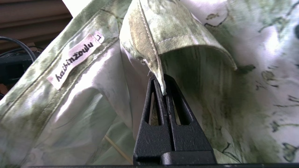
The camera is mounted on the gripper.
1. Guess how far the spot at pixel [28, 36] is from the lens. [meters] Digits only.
1.293
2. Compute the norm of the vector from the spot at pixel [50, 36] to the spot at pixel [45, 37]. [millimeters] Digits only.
44
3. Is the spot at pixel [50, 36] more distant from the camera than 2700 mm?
no
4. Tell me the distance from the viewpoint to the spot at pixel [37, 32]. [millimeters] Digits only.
1327
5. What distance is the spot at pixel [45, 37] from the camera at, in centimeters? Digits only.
137.5
